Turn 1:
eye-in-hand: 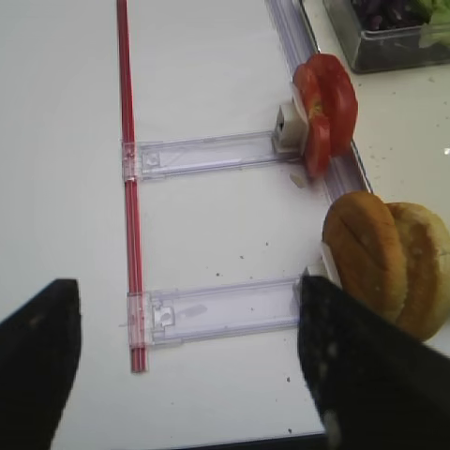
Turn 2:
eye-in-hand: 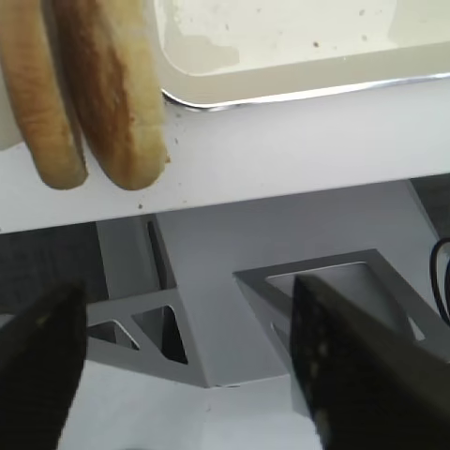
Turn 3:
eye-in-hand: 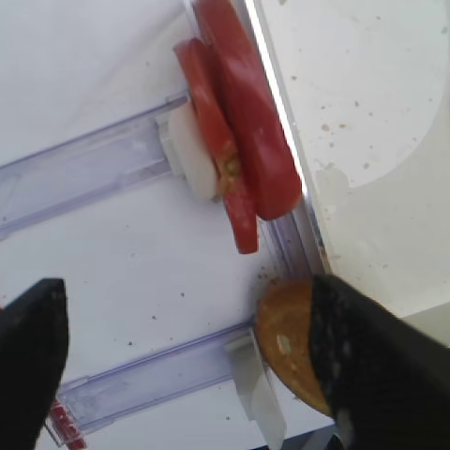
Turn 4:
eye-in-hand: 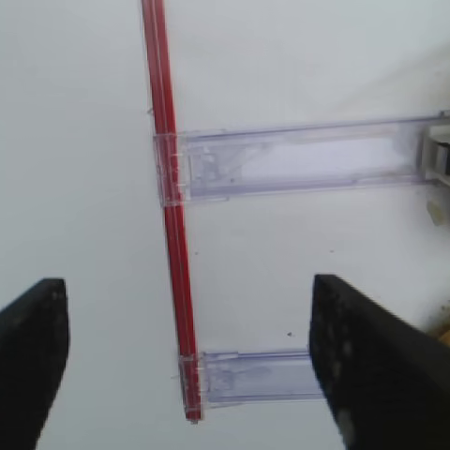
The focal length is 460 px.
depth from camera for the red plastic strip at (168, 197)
24.9 cm
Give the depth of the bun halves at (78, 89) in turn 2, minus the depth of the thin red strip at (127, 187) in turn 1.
-20.8 cm
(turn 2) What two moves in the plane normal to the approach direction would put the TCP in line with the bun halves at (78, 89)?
4.2 cm left, 4.6 cm up
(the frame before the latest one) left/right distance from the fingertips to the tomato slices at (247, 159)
2.2 cm right
